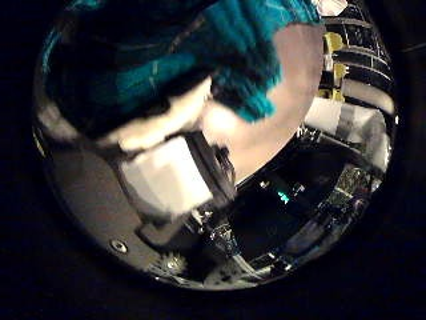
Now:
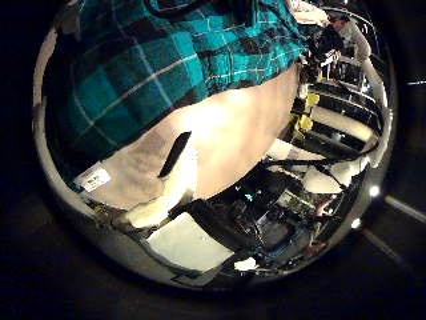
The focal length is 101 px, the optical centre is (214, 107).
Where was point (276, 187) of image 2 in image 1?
[326, 176]
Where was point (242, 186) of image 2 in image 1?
[273, 178]
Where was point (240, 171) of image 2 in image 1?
[262, 147]
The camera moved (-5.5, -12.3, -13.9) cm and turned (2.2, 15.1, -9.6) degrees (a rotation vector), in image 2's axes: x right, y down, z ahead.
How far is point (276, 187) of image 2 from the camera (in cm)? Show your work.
In image 1: (326, 176)
Lens distortion: too large to triangulate
Depth ≈ 32.3 cm
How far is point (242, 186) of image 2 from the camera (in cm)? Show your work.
In image 1: (273, 178)
Lens distortion: too large to triangulate
Depth ≈ 34.6 cm
